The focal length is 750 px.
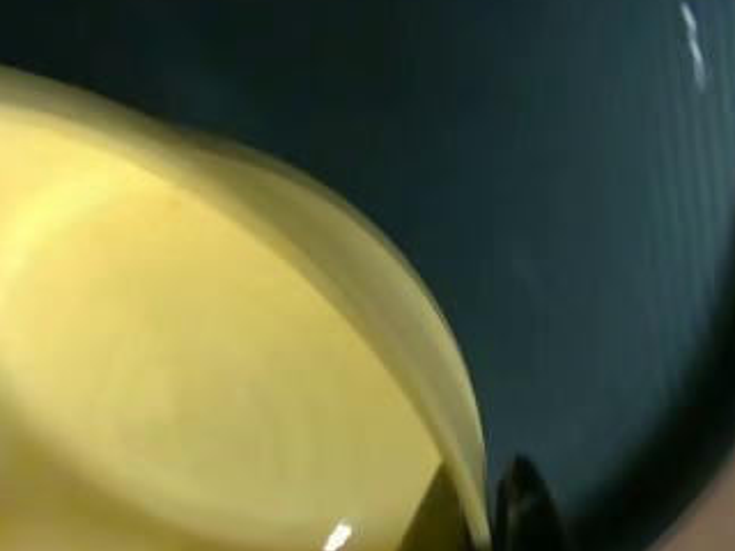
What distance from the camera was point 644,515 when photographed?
0.746ft

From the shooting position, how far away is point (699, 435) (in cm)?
22.0

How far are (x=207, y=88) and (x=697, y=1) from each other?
14.8cm

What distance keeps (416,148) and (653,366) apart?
9.8 centimetres

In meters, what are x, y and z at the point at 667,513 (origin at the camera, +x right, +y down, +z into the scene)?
(0.094, 0.075, 0.226)

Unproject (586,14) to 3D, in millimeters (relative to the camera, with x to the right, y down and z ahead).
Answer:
(64, -76, 208)

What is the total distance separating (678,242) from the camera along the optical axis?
0.694 ft

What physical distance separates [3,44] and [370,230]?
4.96 inches

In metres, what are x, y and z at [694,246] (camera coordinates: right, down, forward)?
(0.098, -0.008, 0.211)

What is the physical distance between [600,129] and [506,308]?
6.1 cm

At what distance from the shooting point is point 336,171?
23.0 centimetres

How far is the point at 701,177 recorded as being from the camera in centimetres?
20.7

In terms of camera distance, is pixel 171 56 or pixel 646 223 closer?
pixel 646 223

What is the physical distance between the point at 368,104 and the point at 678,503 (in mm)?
157

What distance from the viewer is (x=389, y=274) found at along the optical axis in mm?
230

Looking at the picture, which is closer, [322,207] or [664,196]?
[664,196]

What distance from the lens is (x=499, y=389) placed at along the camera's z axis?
0.230m

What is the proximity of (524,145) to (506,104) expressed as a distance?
0.013 m

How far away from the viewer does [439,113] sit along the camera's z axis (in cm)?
22.1

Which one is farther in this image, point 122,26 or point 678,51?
point 122,26

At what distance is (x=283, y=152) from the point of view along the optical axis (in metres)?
0.232
